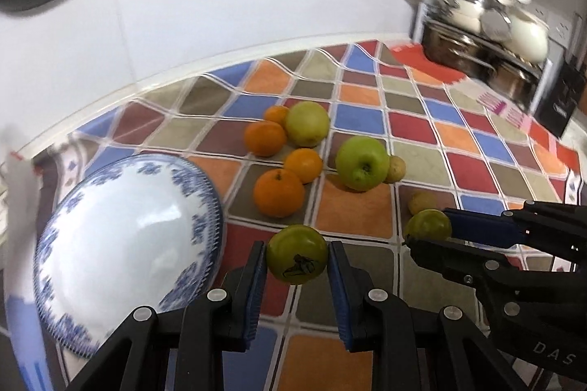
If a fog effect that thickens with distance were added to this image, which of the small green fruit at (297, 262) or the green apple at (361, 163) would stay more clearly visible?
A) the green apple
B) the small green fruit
B

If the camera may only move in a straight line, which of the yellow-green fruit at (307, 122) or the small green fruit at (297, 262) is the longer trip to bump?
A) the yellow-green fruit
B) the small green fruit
A

